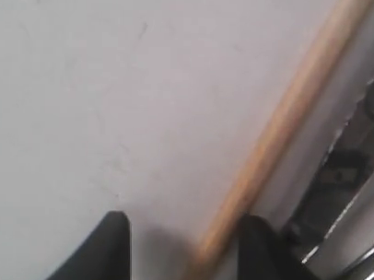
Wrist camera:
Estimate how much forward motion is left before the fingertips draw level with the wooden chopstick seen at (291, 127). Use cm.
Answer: 2.0 centimetres
